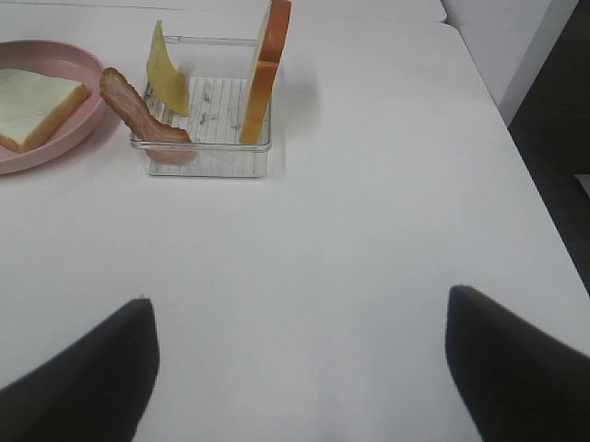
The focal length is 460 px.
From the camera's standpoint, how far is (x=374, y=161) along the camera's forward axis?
49.6 centimetres

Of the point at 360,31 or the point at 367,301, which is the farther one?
the point at 360,31

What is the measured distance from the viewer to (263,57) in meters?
0.42

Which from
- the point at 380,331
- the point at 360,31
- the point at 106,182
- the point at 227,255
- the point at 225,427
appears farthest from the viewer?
the point at 360,31

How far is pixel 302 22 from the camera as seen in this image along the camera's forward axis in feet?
2.19

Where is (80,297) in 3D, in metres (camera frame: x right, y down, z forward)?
(-0.173, 0.075, 0.374)

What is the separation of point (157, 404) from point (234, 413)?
0.06 meters

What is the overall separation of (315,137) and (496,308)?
42.4 centimetres

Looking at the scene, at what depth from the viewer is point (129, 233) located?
0.42 m

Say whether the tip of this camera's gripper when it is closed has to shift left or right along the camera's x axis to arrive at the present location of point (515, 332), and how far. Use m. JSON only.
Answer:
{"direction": "right", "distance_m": 0.043}

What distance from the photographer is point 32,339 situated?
35.0 cm

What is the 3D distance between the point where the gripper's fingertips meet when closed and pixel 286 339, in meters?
0.25

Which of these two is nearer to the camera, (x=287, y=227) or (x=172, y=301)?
(x=172, y=301)

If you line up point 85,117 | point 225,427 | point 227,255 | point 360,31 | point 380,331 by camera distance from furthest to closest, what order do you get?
1. point 360,31
2. point 85,117
3. point 227,255
4. point 380,331
5. point 225,427

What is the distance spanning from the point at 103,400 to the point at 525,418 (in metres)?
0.08

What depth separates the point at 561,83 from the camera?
1669mm

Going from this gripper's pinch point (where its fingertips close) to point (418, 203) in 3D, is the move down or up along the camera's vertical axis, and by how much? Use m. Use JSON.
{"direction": "up", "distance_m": 0.033}

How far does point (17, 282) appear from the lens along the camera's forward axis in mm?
380

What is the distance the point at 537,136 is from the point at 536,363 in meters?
1.68

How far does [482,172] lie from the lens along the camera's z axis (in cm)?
49.4

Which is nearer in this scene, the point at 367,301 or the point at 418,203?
the point at 367,301

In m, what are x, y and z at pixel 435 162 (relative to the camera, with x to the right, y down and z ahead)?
(0.152, -0.045, 0.500)

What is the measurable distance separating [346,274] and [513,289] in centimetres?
14.5

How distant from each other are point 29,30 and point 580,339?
71.4cm

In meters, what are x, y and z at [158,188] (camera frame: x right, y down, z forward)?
(-0.135, -0.016, 0.454)

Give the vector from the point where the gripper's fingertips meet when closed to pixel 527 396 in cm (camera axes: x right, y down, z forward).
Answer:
(4.2, 0.4, -3.6)

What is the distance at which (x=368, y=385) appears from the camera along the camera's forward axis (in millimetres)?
341
